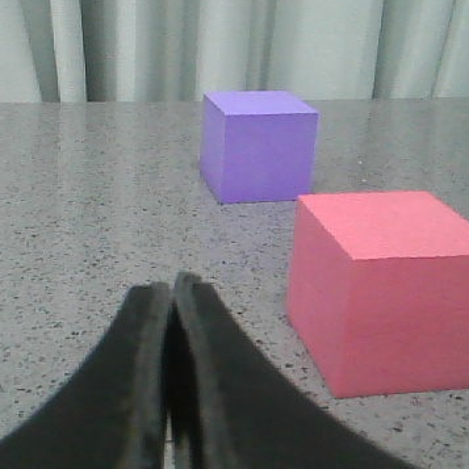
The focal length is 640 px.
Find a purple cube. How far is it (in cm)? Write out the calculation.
Position in the image: (259, 145)
Edges: (201, 147), (314, 147)
Size in the image = 314 - 201 = 113 px
True size ≈ 7.8 cm
Depth = focal length * true size / size in the image = 640 * 7.8 / 113 = 44.2 cm
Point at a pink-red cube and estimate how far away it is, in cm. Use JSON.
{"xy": [396, 288], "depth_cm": 22.9}
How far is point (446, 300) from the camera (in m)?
0.233
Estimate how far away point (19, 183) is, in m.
0.438
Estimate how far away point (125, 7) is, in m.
0.635
